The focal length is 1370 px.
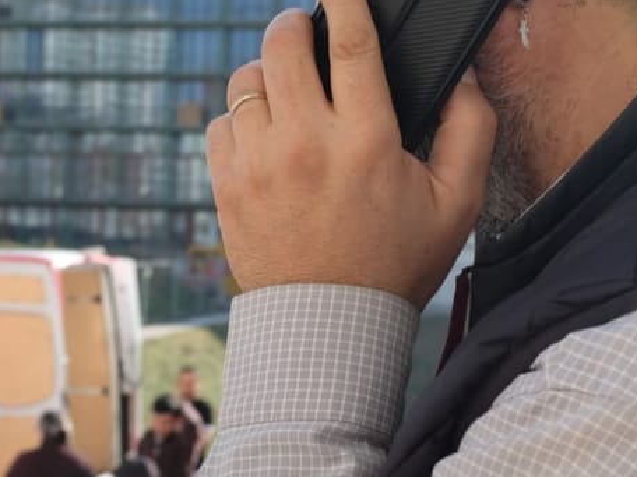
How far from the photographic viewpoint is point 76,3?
177 ft

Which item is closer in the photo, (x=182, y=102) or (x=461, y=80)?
(x=461, y=80)

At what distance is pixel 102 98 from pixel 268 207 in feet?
179

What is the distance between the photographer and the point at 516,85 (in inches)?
42.2

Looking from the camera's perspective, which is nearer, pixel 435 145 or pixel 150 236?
pixel 435 145

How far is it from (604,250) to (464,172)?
191mm

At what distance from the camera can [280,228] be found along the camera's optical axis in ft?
3.30

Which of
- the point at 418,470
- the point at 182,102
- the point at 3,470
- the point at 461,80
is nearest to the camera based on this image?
the point at 418,470

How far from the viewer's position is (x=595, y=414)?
77 cm

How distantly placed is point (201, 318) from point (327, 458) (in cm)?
2780

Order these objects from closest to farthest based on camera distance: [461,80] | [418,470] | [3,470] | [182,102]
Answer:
[418,470], [461,80], [3,470], [182,102]

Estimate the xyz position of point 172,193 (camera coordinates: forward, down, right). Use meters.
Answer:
(54.74, -1.82, -5.85)

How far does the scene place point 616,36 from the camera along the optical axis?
40.6 inches

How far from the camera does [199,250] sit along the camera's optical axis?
4811cm

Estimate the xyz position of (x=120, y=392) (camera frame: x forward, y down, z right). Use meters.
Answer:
(11.95, 1.35, -1.73)

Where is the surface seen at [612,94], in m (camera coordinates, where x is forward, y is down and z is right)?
(1.03, -0.11, 0.22)

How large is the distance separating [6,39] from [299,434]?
55999mm

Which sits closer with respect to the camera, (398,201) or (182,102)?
(398,201)

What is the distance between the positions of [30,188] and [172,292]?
94.8 ft

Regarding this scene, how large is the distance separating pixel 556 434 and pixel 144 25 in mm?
54036

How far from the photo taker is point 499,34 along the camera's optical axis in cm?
107

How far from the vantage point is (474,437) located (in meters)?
0.83

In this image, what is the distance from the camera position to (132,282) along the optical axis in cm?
1212
